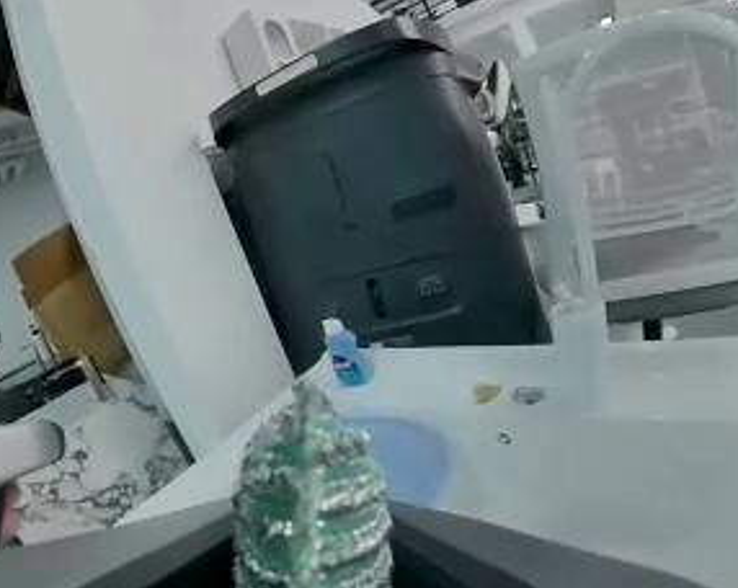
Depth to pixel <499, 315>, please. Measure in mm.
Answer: About 749 mm
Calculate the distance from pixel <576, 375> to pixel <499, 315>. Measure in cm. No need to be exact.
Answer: About 35 cm
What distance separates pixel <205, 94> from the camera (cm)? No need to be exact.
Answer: About 177 cm
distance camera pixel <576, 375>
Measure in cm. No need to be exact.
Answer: About 40 cm
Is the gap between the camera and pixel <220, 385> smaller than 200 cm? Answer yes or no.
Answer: Yes
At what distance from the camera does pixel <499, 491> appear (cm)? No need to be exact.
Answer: About 43 cm
